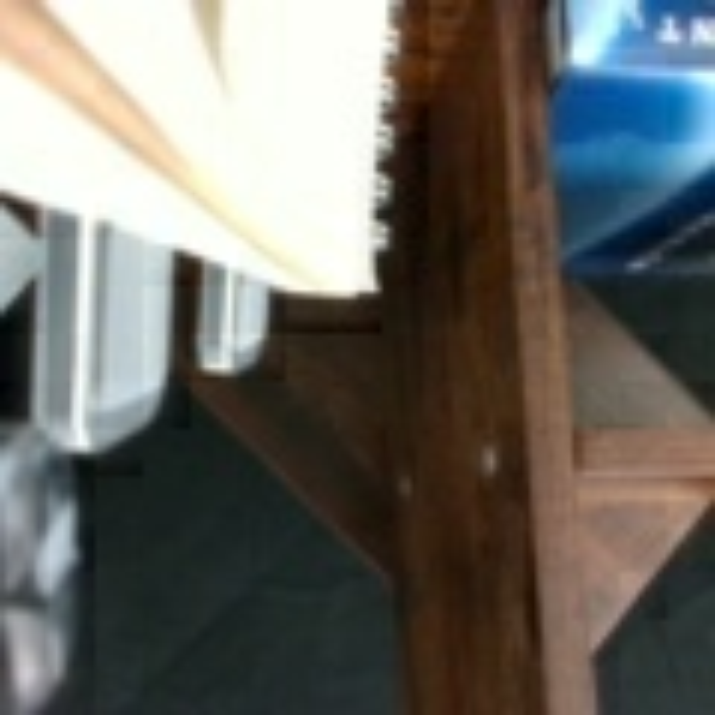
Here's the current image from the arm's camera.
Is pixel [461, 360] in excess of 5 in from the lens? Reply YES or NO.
YES.
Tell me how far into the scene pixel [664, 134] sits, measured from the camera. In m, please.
0.281 m.
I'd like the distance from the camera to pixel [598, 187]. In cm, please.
31.4 cm.
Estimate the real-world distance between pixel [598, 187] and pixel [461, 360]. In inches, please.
3.5 in.
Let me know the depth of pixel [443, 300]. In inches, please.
11.5 in.
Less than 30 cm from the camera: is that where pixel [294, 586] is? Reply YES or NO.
NO.
